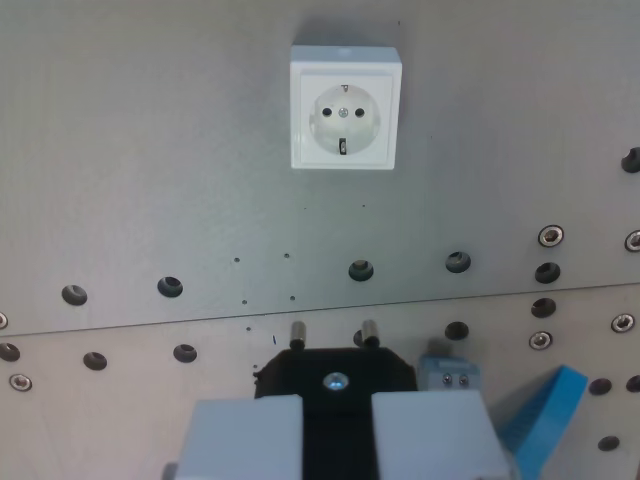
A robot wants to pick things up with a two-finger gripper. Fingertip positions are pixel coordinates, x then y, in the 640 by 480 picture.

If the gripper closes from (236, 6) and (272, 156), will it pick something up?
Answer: No

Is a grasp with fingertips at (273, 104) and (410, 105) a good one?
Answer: Yes

